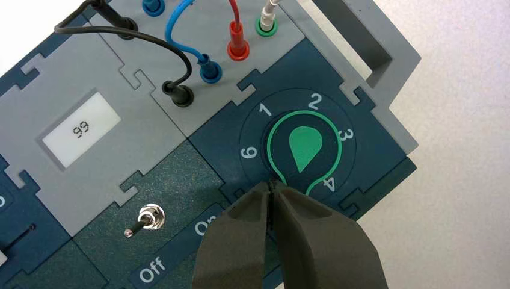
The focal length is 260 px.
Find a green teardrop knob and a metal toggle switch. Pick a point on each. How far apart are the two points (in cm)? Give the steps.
Green teardrop knob: at (305, 147), depth ≈ 13.5 cm
Metal toggle switch: at (150, 218), depth ≈ 14.7 cm
Gap in the image plane ≈ 9.6 cm
Depth gap = 14.7 − 13.5 = 1.2 cm
Total distance = √(gap in the image plane² + depth gap²) = √(9.6² + 1.2²) = 9.7 cm
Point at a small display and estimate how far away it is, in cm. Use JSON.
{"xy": [82, 127], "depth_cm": 15.3}
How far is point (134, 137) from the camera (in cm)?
15.2
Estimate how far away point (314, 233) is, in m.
0.067
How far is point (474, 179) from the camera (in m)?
0.232
